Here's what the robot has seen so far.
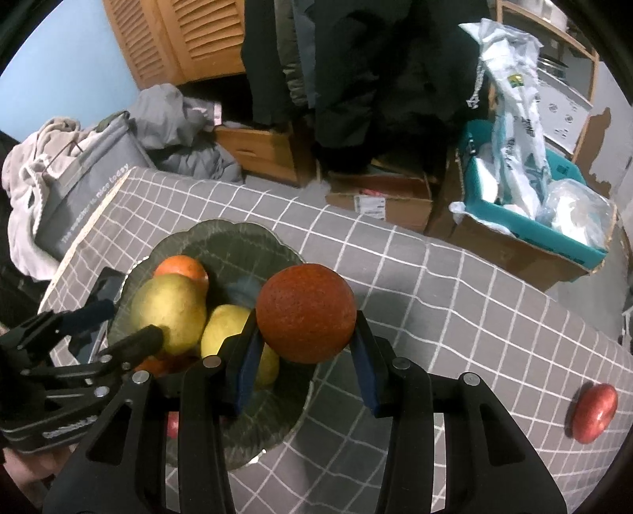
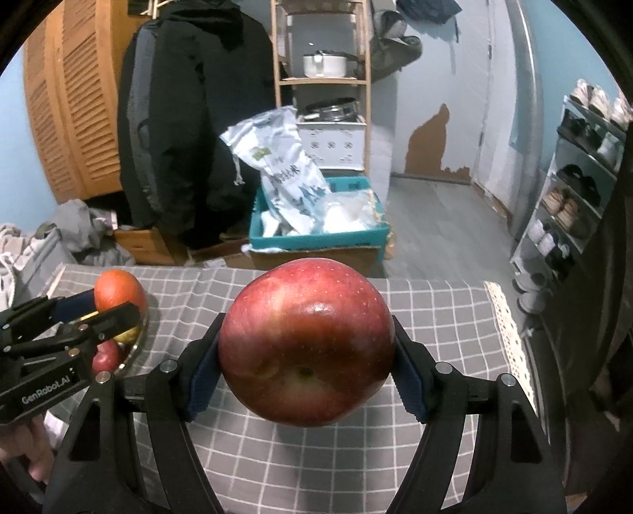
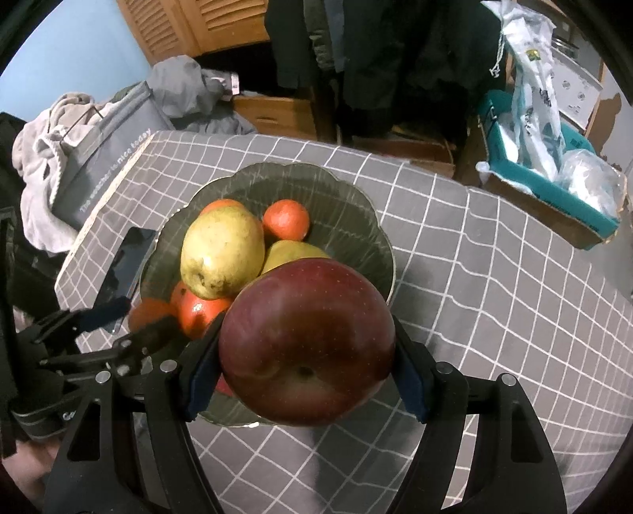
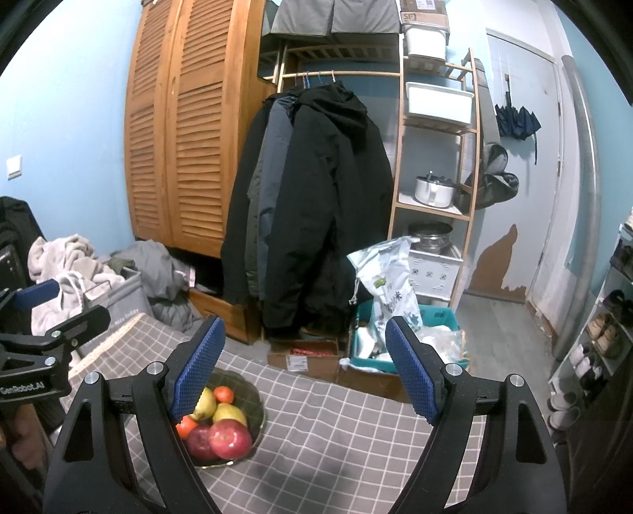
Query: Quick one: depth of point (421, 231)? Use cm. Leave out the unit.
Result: 89.8
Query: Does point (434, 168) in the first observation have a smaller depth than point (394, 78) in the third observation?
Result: No.
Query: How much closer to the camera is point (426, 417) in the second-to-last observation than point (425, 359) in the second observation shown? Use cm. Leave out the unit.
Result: 2.0
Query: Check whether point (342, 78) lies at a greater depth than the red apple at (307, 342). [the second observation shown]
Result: Yes.
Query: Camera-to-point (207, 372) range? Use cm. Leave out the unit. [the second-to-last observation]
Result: 7.9
